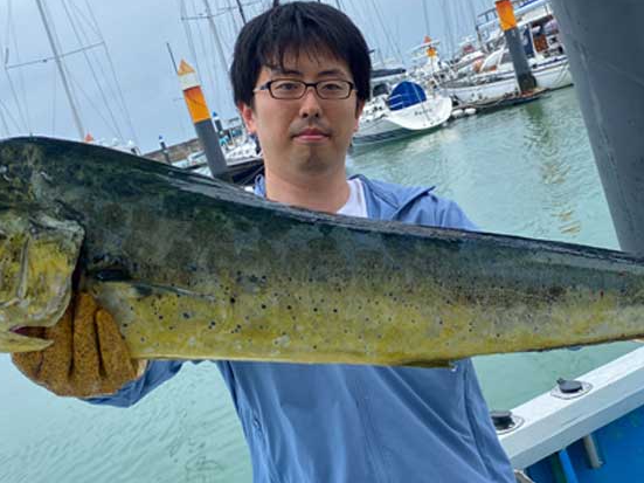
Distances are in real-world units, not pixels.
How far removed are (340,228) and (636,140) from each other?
1568 millimetres

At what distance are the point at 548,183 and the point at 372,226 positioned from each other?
16.5 m

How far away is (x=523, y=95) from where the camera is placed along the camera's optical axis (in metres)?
37.5

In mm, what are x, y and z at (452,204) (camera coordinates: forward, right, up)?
(1967, 365, 104)

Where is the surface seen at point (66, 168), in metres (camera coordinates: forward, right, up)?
(1.43, -0.49, 0.14)

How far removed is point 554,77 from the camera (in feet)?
122

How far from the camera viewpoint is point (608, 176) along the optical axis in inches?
107

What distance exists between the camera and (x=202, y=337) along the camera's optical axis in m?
1.40

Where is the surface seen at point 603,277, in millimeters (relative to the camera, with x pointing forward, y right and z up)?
(1545, 630, -80)

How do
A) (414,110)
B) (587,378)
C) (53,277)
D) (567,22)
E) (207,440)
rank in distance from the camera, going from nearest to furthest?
(53,277)
(567,22)
(587,378)
(207,440)
(414,110)

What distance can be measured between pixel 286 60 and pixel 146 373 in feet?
2.82

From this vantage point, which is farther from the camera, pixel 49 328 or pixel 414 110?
pixel 414 110

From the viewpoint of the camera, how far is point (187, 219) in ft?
4.74

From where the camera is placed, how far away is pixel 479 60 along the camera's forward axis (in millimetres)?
51651

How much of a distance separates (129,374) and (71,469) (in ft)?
30.2

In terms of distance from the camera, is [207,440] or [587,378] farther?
[207,440]

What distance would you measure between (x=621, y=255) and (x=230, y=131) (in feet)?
192

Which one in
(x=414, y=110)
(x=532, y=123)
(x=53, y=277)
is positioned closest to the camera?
(x=53, y=277)

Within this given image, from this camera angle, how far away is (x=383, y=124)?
39667mm

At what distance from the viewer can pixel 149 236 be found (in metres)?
1.41

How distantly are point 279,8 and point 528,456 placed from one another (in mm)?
2347

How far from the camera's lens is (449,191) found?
65.4 ft

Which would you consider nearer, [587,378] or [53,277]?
[53,277]
